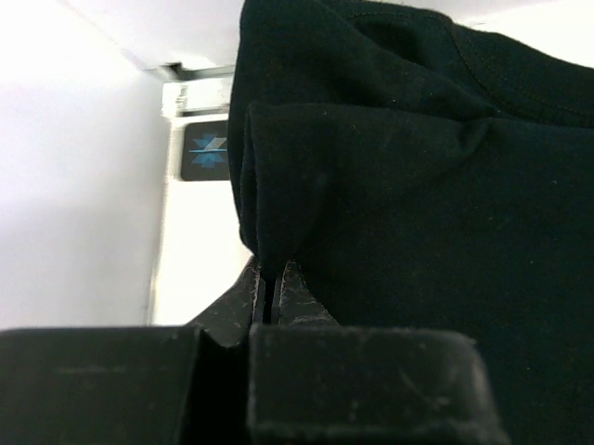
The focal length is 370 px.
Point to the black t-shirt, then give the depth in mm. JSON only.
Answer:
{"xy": [418, 185], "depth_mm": 144}

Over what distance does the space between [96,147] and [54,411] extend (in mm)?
193

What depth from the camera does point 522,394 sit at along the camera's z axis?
13.4 centimetres

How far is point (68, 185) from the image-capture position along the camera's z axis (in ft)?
0.588

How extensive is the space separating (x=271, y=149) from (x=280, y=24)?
4.9 cm

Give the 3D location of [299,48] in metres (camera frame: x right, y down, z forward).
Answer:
(0.003, -0.065, 0.133)

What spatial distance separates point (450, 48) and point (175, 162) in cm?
15.1

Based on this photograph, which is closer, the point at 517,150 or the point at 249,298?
the point at 249,298

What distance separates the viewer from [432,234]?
0.145 meters

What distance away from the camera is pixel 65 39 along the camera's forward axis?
0.569ft

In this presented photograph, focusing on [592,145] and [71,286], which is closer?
[592,145]

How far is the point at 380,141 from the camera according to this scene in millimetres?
134

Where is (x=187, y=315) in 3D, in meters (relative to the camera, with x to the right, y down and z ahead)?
(-0.055, 0.048, 0.193)

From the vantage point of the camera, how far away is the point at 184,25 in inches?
7.41

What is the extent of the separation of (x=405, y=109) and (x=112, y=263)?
175 mm

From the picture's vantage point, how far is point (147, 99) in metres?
0.223

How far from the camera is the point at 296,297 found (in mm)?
100

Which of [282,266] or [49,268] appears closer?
[282,266]
